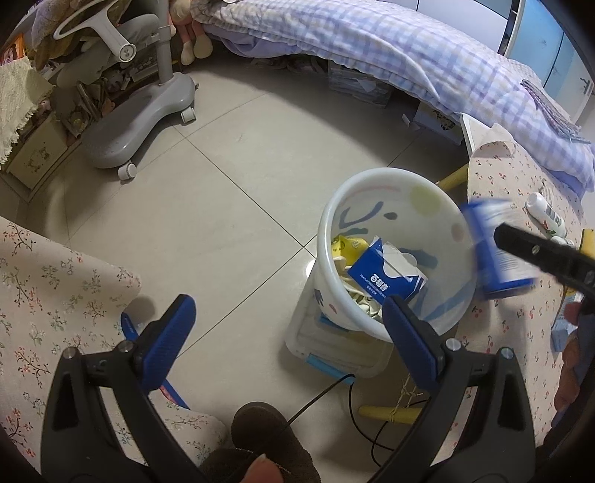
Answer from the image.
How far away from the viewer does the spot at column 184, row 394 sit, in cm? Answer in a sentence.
From the viewpoint of this photo, the spot at column 184, row 394 is 38 centimetres away.
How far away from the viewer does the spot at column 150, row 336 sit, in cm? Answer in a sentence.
From the viewpoint of this photo, the spot at column 150, row 336 is 7 centimetres away.
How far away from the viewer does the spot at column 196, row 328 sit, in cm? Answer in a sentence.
From the viewpoint of this photo, the spot at column 196, row 328 is 45 centimetres away.
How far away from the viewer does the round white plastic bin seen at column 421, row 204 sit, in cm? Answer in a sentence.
From the viewpoint of this photo, the round white plastic bin seen at column 421, row 204 is 25 centimetres away.
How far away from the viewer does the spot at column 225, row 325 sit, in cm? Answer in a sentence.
From the viewpoint of this photo, the spot at column 225, row 325 is 45 centimetres away.
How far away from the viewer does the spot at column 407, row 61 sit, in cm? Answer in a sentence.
From the viewpoint of this photo, the spot at column 407, row 61 is 39 centimetres away.
